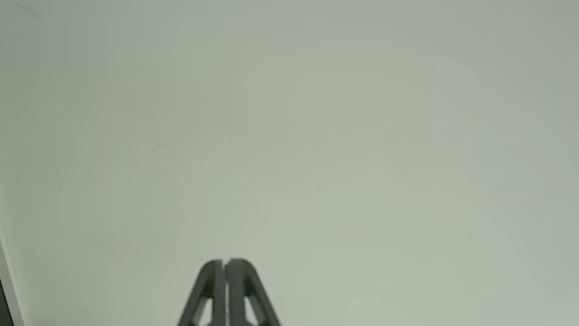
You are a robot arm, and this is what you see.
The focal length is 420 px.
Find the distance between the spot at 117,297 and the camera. 77.6 centimeters from the camera.
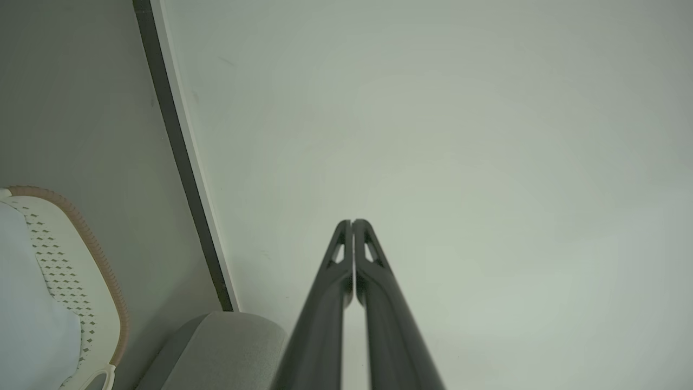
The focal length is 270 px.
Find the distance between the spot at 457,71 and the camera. 60.7 centimeters from the camera.
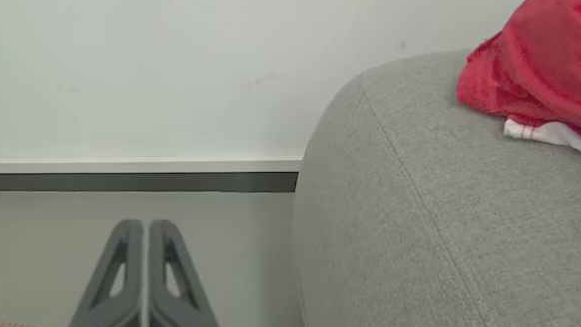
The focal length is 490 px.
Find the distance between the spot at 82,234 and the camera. 73.9 centimeters from the camera.
